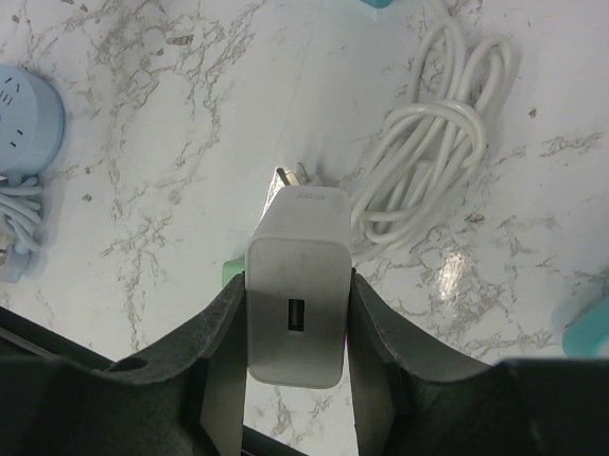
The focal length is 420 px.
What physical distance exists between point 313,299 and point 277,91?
0.816 ft

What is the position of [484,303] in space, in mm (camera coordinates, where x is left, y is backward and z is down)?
(-132, -304, 56)

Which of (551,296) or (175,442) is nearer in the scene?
(175,442)

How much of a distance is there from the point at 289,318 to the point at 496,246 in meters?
0.22

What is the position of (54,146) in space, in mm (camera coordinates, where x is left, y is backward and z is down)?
(232, -381, -75)

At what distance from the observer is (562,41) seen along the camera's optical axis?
0.28 metres

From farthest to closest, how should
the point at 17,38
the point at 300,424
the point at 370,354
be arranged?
the point at 17,38 > the point at 300,424 > the point at 370,354

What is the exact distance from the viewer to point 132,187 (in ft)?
1.22

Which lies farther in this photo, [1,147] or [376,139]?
[1,147]

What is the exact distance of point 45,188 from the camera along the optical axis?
398mm

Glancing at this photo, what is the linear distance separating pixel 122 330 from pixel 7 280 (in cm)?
11.7

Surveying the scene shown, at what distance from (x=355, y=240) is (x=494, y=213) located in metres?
0.10

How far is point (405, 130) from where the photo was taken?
303 mm

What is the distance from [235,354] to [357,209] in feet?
0.70

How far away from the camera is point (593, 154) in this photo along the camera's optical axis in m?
0.28

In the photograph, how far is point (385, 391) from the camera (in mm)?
72

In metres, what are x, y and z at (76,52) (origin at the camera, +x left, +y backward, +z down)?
(0.211, -0.380, -0.163)

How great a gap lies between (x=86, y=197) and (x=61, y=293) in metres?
0.10

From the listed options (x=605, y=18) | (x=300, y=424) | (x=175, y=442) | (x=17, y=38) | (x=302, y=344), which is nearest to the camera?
(x=175, y=442)

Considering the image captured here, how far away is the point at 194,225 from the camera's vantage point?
0.36 m

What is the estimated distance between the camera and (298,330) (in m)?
0.13

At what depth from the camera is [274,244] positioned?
0.12 m

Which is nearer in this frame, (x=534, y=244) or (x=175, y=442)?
(x=175, y=442)
